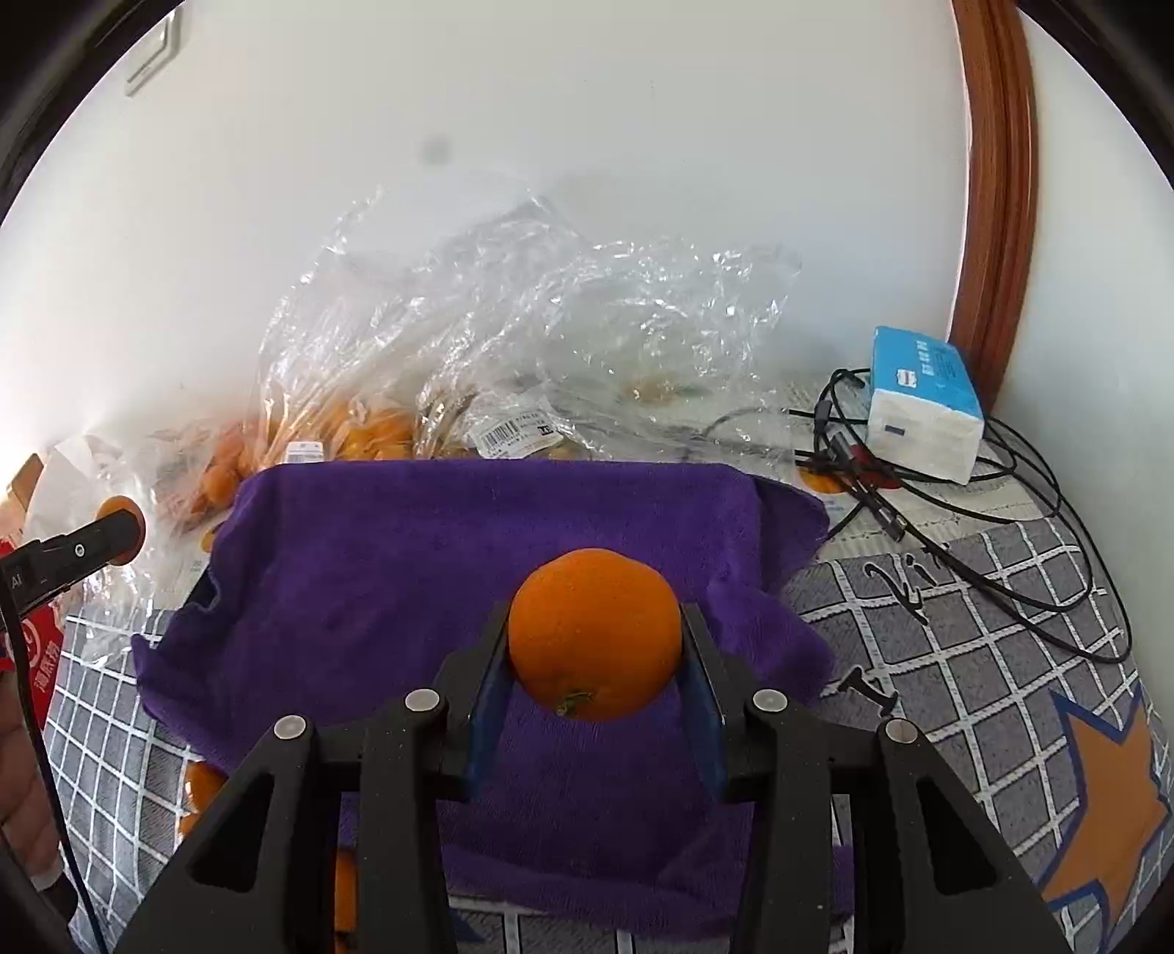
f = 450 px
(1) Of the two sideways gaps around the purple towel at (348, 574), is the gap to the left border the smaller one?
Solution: Yes
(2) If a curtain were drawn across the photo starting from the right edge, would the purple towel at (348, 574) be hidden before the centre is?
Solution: No
